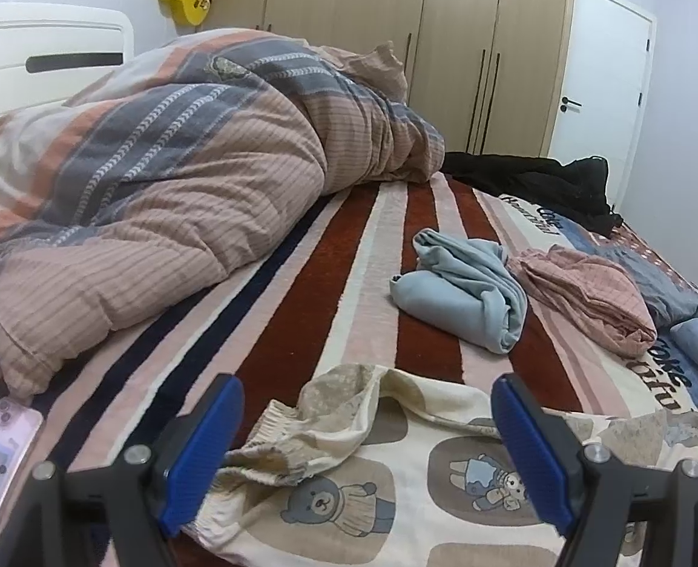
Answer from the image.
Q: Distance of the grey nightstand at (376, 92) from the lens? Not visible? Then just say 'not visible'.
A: not visible
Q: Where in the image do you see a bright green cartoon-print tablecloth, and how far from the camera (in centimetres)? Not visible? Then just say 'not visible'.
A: not visible
Q: Pick the nearer of the bunched striped duvet at (141, 209) and the spot at pixel (94, 378). Not visible? Then just say 'not visible'.
A: The spot at pixel (94, 378)
Q: Camera-to-striped blanket at (311, 306) range? Not visible? Then just say 'not visible'.
A: About 48.6 cm
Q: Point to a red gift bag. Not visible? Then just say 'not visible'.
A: not visible
Q: For this photo, is the light blue garment at (462, 288) or the spot at pixel (668, 174) closer to the camera? Not visible? Then just say 'not visible'.
A: The light blue garment at (462, 288)
